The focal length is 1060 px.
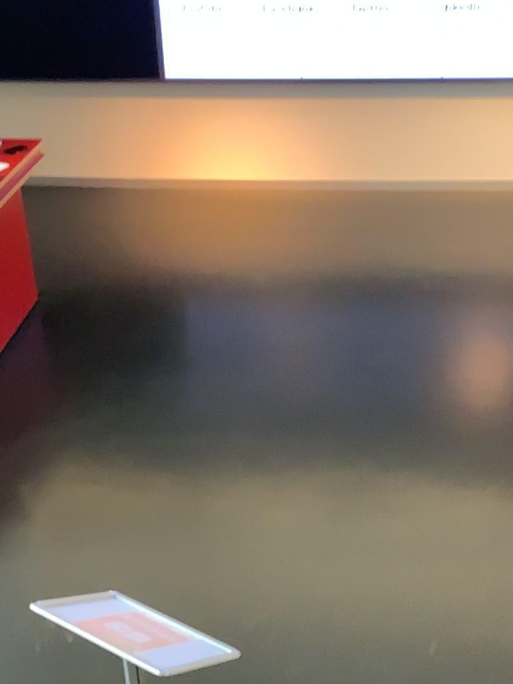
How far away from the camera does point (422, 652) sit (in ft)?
12.7

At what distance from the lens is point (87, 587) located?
13.8ft

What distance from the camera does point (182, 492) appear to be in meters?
4.91

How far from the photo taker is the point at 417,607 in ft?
13.4

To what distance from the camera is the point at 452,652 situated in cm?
385

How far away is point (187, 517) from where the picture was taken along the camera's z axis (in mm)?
4698
